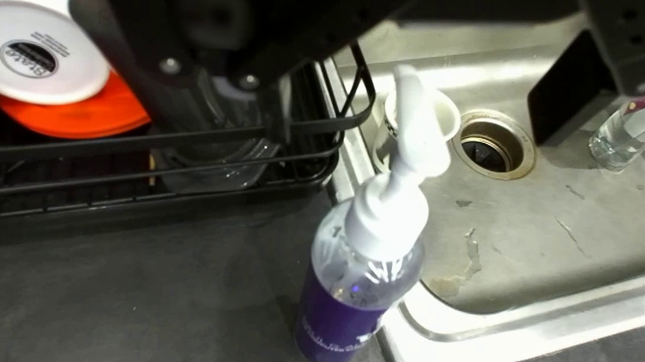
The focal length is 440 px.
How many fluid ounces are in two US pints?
32 US fluid ounces
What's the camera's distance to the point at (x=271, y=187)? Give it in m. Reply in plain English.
Around 0.35 metres.
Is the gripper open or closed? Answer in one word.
Open
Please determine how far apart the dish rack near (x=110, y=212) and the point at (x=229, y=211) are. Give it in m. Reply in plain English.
roughly 0.09 metres
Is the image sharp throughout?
No, the picture is rather soft, and parts of it are blurry.
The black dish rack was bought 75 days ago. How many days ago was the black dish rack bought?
The black dish rack was bought 75 days ago.
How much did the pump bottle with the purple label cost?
Can't tell from the photo.
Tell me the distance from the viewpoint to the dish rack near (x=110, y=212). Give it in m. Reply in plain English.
It's 0.34 metres away.
